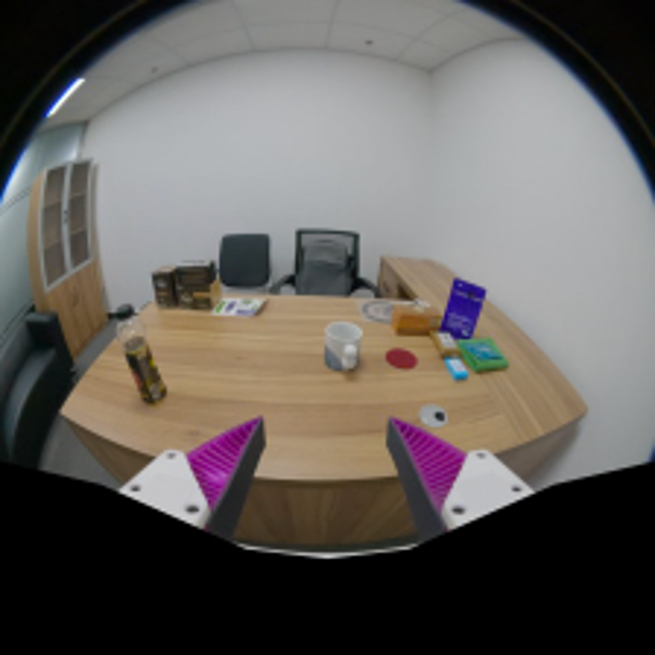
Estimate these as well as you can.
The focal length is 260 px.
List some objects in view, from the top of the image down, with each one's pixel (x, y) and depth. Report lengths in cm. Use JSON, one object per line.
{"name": "black office chair", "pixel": [244, 258], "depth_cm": 174.0}
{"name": "black office chair", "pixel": [326, 261], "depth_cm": 153.7}
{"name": "black box", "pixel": [194, 279], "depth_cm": 78.9}
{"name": "black box", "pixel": [165, 288], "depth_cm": 80.4}
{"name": "purple pouch", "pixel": [466, 299], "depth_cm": 75.2}
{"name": "white booklet", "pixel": [229, 305], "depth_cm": 89.5}
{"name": "orange-brown box", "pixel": [419, 320], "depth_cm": 77.6}
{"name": "plastic drink bottle", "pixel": [133, 337], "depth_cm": 38.6}
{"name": "white and gray mug", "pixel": [343, 340], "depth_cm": 59.1}
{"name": "green package", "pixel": [483, 355], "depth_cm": 66.4}
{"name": "red round coaster", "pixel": [399, 358], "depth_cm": 69.2}
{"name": "blue small box", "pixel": [457, 369], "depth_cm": 61.9}

